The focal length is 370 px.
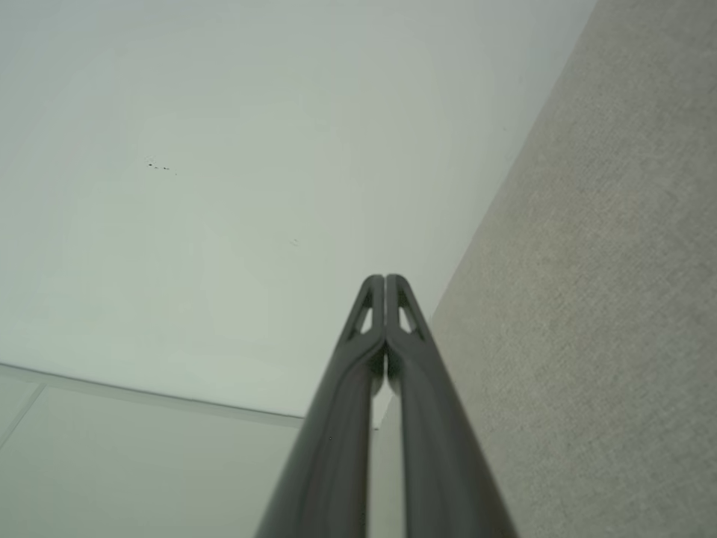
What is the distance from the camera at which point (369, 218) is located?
26.52 inches

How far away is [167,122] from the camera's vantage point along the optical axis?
611 mm

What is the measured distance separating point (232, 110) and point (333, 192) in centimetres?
20.4

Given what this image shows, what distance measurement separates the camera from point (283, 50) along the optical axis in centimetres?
52.4

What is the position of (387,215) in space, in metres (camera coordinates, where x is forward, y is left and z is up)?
(0.665, -0.053, 0.099)

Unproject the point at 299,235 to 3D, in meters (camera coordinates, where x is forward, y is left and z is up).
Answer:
(0.714, 0.114, 0.065)

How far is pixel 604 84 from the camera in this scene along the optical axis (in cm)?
24.3

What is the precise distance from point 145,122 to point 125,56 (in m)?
0.10

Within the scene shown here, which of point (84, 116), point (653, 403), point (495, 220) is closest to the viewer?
point (653, 403)

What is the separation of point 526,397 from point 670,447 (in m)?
0.10

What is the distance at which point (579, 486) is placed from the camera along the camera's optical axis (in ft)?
0.62

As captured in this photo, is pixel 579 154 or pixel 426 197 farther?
pixel 426 197

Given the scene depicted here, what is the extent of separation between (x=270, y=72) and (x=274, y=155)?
12.8 cm

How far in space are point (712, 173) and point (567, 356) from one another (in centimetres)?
12.2

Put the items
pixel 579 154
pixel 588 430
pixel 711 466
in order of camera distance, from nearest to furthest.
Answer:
1. pixel 711 466
2. pixel 588 430
3. pixel 579 154

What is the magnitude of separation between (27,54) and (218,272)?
0.45 meters

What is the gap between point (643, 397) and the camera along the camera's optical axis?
16.2cm

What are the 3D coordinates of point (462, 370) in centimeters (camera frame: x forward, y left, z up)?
(36.3, -10.5, -10.3)

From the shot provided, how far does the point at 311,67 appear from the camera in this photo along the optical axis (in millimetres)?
534

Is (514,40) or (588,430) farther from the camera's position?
(514,40)

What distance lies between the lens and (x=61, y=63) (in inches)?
21.61

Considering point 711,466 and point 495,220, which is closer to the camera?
point 711,466

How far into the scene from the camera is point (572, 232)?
24.1cm
